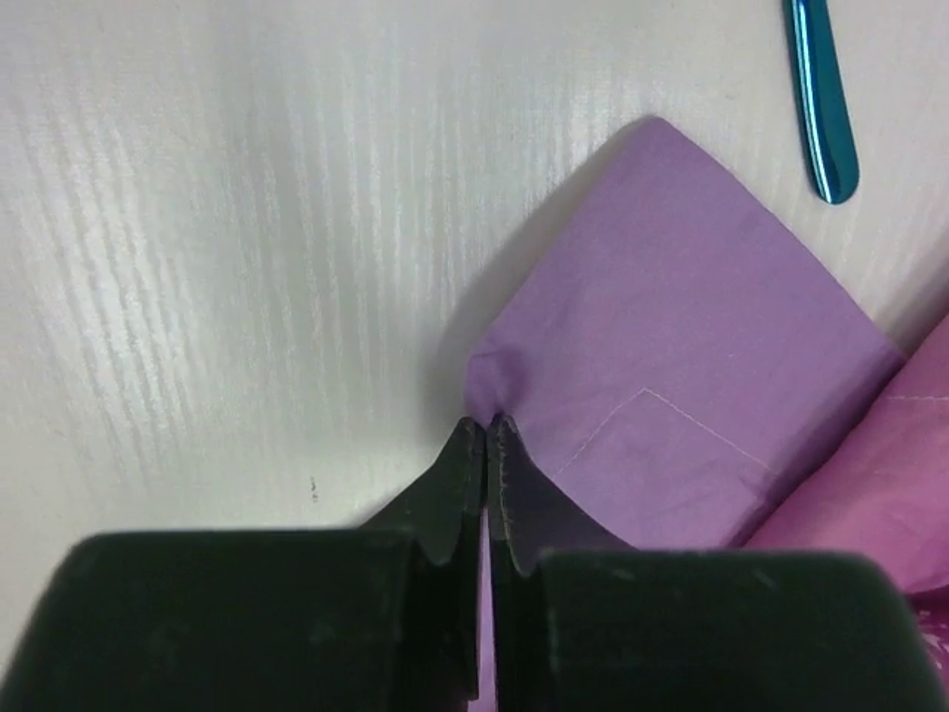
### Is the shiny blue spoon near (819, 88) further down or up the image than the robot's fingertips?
up

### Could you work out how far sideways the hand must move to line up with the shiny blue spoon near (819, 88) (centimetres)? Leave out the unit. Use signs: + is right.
+7.0

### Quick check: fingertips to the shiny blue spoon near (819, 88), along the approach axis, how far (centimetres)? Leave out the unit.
4.1

